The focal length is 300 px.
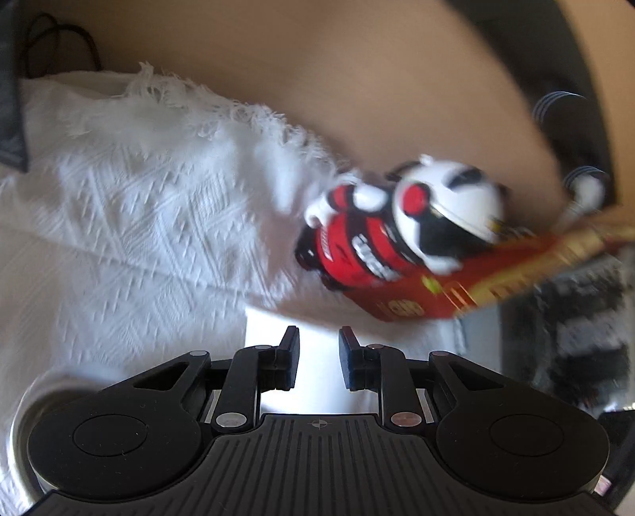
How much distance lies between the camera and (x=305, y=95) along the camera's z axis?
0.812ft

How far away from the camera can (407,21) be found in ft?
0.534

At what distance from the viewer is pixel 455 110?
0.236 metres

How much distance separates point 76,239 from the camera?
0.203 m

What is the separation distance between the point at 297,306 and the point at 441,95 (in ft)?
0.899

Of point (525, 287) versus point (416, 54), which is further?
point (525, 287)

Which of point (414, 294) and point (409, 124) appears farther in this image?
point (414, 294)

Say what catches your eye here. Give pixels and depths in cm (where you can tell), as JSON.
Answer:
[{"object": "white cloth", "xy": [139, 218], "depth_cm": 24.0}, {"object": "open computer case", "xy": [576, 337]}, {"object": "steel bowl", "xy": [24, 433]}]

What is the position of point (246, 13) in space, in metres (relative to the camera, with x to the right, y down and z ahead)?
(-0.055, -0.194, 0.167)

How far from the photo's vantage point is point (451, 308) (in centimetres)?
31.4

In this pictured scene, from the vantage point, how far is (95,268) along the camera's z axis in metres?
0.222

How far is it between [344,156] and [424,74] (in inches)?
5.02

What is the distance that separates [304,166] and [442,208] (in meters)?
0.155

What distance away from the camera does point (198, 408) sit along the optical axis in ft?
0.239

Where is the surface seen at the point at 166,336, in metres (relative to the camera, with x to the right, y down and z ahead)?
(-0.145, 0.071, 0.256)

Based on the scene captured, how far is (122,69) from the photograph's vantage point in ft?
0.614

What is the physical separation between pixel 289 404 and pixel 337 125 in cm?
30.4

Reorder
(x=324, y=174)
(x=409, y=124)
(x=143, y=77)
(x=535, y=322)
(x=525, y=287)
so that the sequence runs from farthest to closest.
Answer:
(x=535, y=322), (x=324, y=174), (x=409, y=124), (x=525, y=287), (x=143, y=77)
